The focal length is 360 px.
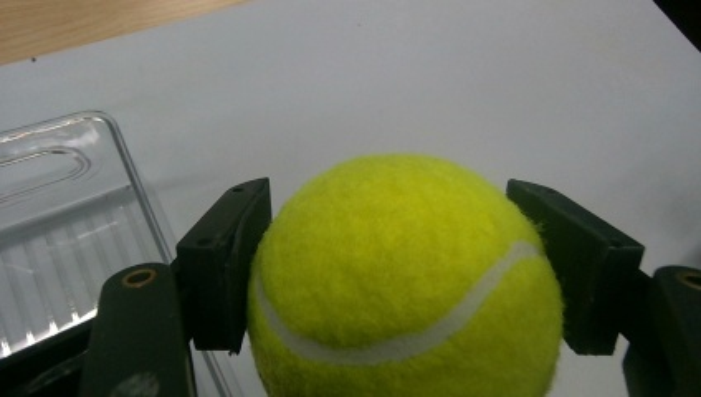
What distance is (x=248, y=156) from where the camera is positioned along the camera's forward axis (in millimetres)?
244

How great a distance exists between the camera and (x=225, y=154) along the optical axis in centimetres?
24.1

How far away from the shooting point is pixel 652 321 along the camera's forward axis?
0.067 m

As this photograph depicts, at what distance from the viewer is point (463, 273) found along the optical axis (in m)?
0.062

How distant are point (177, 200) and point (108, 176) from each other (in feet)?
0.143

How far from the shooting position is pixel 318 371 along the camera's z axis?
0.208 ft

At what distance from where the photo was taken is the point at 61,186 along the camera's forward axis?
21.1cm

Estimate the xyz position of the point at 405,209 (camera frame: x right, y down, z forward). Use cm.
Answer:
(1.0, 0.2, 6.7)

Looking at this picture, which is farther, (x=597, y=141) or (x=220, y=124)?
(x=597, y=141)

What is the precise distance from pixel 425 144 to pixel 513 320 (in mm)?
228

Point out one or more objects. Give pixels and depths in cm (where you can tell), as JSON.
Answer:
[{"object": "yellow-green tennis ball", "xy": [405, 273], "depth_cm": 6.1}, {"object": "clear tray", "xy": [66, 224]}]

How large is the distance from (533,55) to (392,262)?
356mm

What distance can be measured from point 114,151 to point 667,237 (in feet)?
1.417

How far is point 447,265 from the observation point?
6.2 cm

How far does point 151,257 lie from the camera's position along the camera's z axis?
0.210m

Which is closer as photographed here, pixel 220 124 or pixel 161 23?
pixel 220 124

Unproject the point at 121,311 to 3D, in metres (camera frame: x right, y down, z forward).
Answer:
(-0.039, 0.019, 0.061)

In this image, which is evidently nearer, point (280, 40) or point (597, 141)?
point (280, 40)
